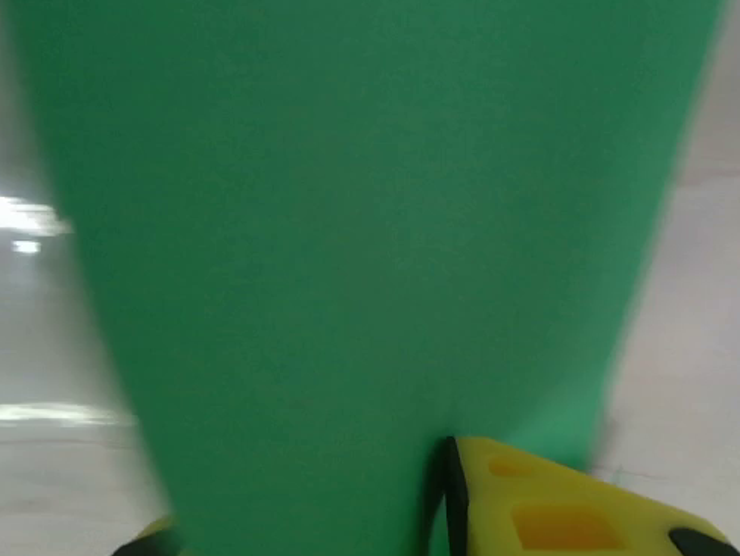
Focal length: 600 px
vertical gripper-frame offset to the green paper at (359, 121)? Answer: up: 5.3 cm
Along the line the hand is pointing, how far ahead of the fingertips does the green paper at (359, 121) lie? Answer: around 0.7 cm
